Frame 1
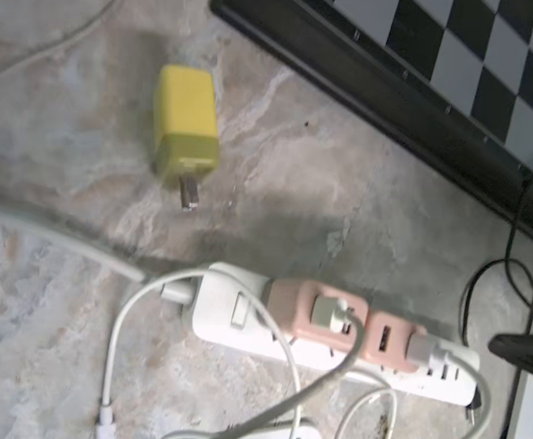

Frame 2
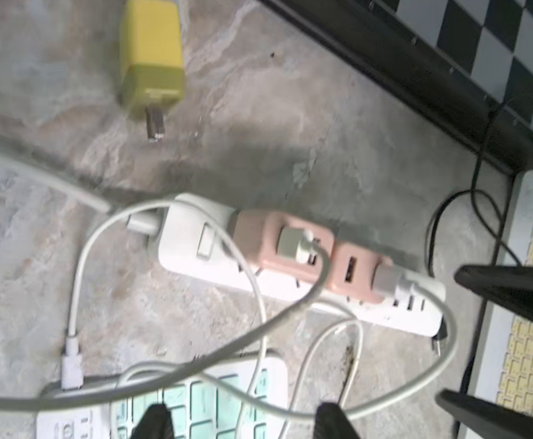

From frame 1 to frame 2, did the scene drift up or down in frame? up
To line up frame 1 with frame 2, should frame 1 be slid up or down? up
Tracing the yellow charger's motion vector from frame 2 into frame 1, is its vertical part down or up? down
